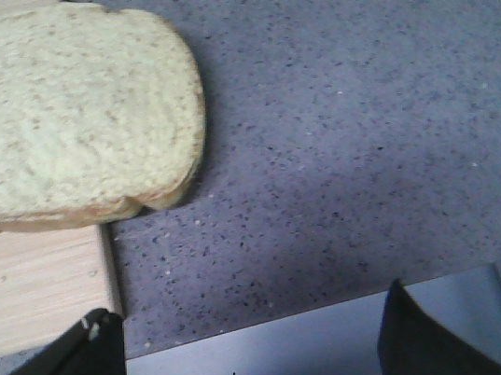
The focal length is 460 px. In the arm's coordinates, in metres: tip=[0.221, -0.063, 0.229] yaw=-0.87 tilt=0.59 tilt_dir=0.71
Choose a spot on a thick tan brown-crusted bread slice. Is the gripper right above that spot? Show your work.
Thick tan brown-crusted bread slice: pixel (74, 103)
Going straight down, the gripper lands at: (254, 330)
Error right in the picture ≈ -0.084 m
Error up in the picture ≈ 0.109 m
Picture right, in the arm's axes = (cos(yaw), sin(yaw)) = (cos(-0.87), sin(-0.87)) = (0.645, -0.764)
Picture up, in the arm's axes = (-sin(yaw), cos(yaw)) = (0.764, 0.645)
Move = error right * picture right + error up * picture up = -0.084 * (0.645, -0.764) + 0.109 * (0.764, 0.645) = (0.029, 0.134) m
New position = tip + move = (0.221, -0.063) + (0.029, 0.134) = (0.250, 0.071) m
Distance to move = sqrt(0.029^2 + 0.134^2) = 0.137 m
Lined up (within 0.02 m)? 0.137 >= 0.02, so no
